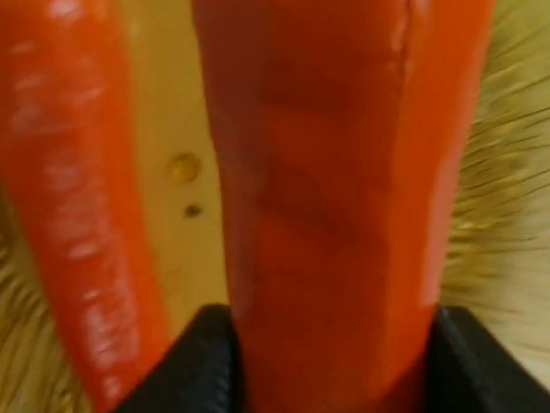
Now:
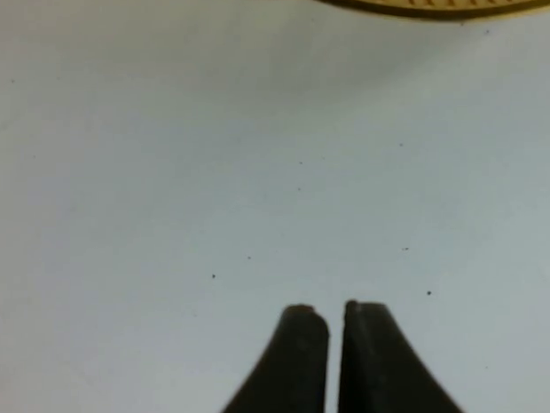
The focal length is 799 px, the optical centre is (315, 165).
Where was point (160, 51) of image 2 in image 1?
out of view
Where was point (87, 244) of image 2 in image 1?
out of view
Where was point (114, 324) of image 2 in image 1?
out of view
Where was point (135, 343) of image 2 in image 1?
out of view
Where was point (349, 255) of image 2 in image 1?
out of view
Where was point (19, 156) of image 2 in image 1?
out of view
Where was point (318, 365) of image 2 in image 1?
on the gripper
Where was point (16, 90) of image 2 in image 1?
out of view
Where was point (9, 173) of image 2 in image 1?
out of view
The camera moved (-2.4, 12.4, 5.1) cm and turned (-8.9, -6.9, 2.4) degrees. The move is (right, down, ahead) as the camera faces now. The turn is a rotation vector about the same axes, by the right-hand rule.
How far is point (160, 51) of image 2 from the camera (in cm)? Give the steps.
Same point in image 1: out of view, so can't triangulate
Estimated depth ≈ 21.6 cm
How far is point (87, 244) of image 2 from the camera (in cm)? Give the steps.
Same point in image 1: out of view, so can't triangulate
Estimated depth ≈ 23.6 cm
